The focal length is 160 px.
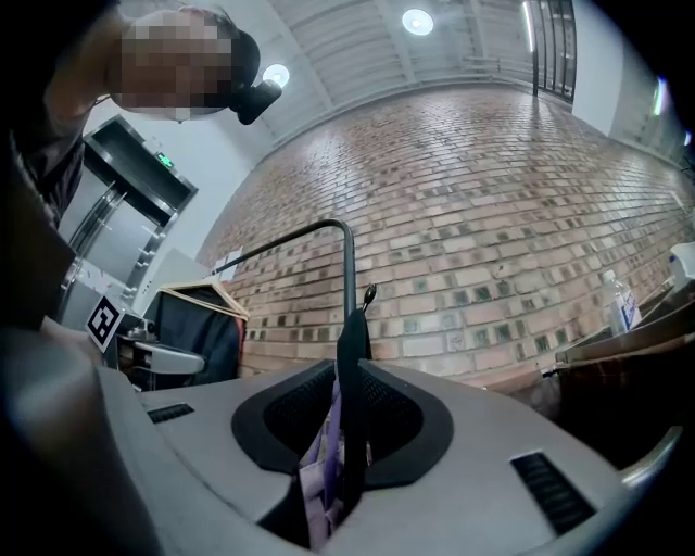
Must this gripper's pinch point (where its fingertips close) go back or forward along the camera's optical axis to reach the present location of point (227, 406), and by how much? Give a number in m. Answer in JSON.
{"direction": "back", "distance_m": 0.062}

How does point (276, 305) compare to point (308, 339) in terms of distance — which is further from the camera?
point (276, 305)

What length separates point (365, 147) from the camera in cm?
116.2

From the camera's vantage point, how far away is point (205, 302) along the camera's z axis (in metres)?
0.64

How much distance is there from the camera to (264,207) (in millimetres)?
1358

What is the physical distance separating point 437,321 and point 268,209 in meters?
1.47

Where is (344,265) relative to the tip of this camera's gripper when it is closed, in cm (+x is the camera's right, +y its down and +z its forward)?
(-0.1, -8.0, 26.2)

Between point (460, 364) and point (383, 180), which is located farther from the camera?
point (383, 180)

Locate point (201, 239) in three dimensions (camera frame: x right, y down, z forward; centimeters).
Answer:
(-222.9, -58.1, 197.6)

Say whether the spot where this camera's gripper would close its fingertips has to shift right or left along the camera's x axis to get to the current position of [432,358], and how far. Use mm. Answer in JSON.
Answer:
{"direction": "right", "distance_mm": 238}

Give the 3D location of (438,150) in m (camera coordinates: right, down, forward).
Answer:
(0.559, -0.794, 0.799)

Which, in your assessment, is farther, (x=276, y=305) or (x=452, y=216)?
(x=276, y=305)

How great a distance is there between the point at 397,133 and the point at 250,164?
3522 mm

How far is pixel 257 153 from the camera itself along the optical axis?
3.16m

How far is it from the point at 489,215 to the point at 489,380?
1.892 feet

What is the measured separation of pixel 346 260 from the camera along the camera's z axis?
14.69 inches

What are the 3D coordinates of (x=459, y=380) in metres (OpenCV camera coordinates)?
(0.292, 0.270, 0.342)

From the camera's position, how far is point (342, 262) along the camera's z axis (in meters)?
0.68

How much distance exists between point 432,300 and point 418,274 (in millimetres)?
101

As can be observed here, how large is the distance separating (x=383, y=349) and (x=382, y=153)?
1.23 meters

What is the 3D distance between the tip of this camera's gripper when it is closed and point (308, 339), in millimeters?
519

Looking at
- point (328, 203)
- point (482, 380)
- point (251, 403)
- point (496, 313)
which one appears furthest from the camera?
point (328, 203)

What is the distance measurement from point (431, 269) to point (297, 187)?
1273mm

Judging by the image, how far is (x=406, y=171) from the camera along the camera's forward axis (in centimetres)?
80.3

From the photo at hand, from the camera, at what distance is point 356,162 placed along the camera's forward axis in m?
1.07

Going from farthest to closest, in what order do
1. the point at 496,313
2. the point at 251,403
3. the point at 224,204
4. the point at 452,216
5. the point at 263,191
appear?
1. the point at 224,204
2. the point at 263,191
3. the point at 452,216
4. the point at 496,313
5. the point at 251,403

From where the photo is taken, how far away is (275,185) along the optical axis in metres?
1.57
